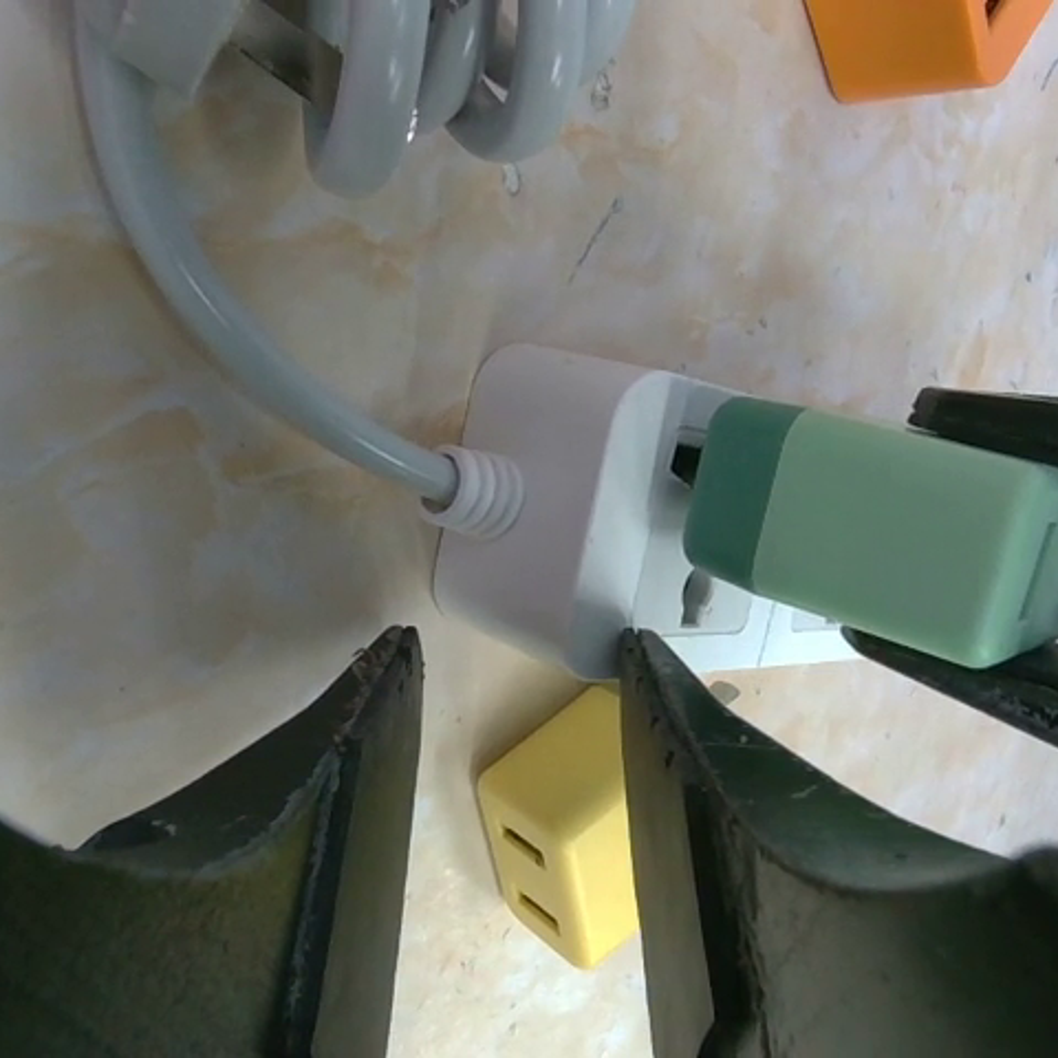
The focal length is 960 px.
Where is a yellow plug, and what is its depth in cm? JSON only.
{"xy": [552, 792], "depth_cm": 16.8}
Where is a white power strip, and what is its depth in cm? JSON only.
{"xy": [576, 578], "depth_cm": 14.0}
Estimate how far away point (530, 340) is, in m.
0.161
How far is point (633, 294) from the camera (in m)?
0.175
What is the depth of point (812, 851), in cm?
6.7
